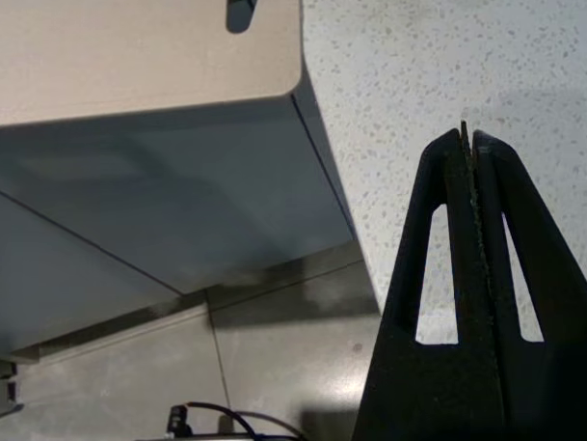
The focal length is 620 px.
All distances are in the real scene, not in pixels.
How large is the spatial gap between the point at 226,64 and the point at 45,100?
0.370ft

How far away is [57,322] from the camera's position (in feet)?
3.750

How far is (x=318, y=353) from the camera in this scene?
4.201ft

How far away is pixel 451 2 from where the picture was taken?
384 millimetres

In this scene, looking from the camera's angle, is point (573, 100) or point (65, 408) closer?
point (573, 100)

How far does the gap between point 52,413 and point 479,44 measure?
4.062ft

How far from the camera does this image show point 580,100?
0.344 meters

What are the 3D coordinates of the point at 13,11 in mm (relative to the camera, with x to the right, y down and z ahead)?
(-179, -137, 438)

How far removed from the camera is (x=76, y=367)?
4.516ft

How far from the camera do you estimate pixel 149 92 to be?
15.84 inches

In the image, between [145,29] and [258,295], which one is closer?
[145,29]

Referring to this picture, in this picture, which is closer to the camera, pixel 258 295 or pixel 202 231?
pixel 202 231

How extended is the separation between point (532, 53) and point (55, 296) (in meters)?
0.836

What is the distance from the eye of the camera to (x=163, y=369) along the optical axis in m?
1.338

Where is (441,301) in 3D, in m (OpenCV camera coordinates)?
(0.078, 0.042, 0.323)

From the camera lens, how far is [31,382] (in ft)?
4.549

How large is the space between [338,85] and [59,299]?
76.6cm

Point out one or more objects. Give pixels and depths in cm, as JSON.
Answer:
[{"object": "cutting board", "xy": [82, 17], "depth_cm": 42.9}]
